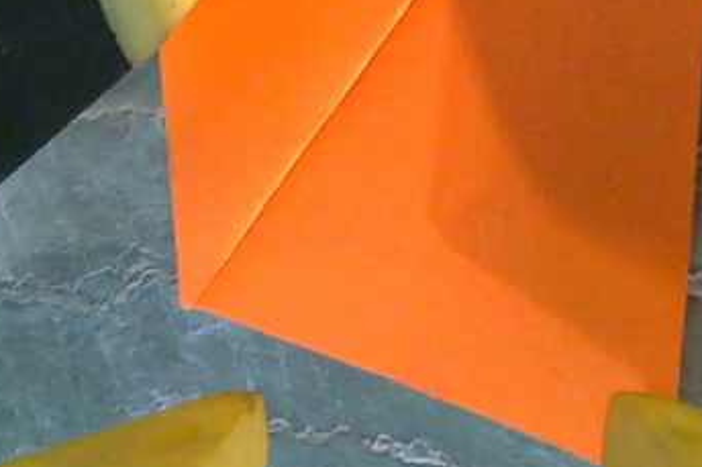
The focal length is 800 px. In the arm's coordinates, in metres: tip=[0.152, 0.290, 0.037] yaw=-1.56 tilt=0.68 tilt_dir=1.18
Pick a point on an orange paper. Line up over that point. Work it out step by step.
Orange paper: pixel (470, 231)
Going straight down, the gripper lands at: (534, 356)
Gap right in the picture ~ -0.011 m
Gap up in the picture ~ 0.017 m
Picture right, in the arm's axes = (cos(yaw), sin(yaw)) = (cos(-1.56), sin(-1.56)) = (0.011, -1.000)
Picture up, in the arm's axes = (-sin(yaw), cos(yaw)) = (1.000, 0.011)
Move = gap right * picture right + gap up * picture up = -0.011 * (0.011, -1.000) + 0.017 * (1.000, 0.011) = (0.017, 0.011) m
Goal = tip + move = (0.152, 0.290) + (0.017, 0.011) = (0.169, 0.301) m
Distance to move = sqrt(0.017**2 + 0.011**2) = 0.02025 m
Lined up before moving (within 0.02 m)? 0.02025 >= 0.02, so no
